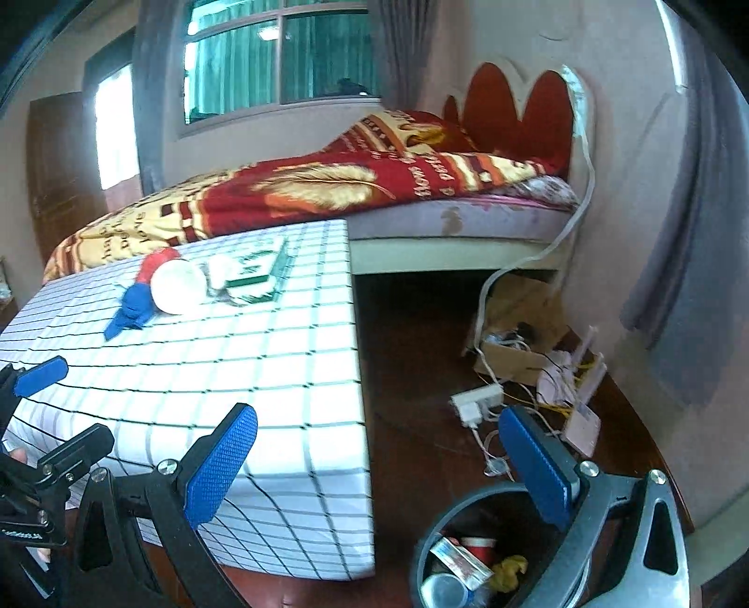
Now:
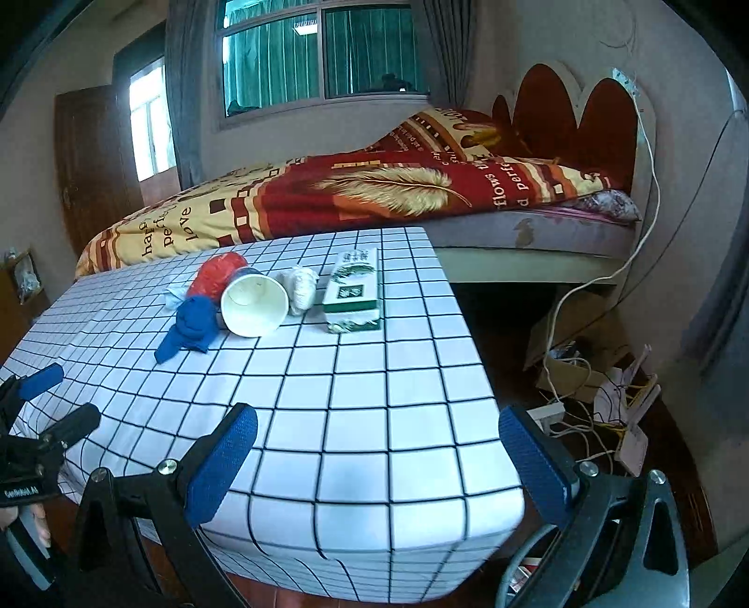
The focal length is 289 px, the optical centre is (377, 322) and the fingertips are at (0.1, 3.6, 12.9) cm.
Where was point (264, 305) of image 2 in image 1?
[185, 285]
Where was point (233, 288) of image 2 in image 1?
[161, 273]
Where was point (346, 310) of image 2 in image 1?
[244, 284]
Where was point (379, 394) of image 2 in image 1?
[258, 347]
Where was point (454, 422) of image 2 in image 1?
[313, 367]
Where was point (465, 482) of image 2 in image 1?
[309, 415]
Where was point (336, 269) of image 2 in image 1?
[245, 254]
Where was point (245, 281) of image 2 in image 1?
[172, 266]
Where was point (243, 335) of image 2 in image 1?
[170, 312]
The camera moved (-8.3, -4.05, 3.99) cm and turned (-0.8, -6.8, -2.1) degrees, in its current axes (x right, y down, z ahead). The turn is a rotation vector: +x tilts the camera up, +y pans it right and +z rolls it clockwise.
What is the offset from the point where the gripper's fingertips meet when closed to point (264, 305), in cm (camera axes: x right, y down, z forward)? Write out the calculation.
Same point in image 1: (185, 285)
Lens distortion: too large to triangulate
Depth ≈ 29.5 cm
Right of the camera ≈ -12.3 cm
Down from the camera ≈ -1.8 cm
From the fingertips = (right, down, depth) - fingertips = (-12.3, -1.8, 29.5) - (0.1, 3.6, 12.9) = (-12.4, -5.4, 16.6) cm
Between the fingers? no
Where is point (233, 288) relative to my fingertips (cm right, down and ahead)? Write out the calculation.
Same point in image 1: (161, 273)
Lens distortion: too large to triangulate
Depth ≈ 27.0 cm
Right of the camera ≈ -14.8 cm
Down from the camera ≈ -3.4 cm
From the fingertips = (right, down, depth) - fingertips = (-14.8, -3.4, 27.0) - (0.1, 3.6, 12.9) = (-14.9, -7.0, 14.1) cm
Between the fingers? no
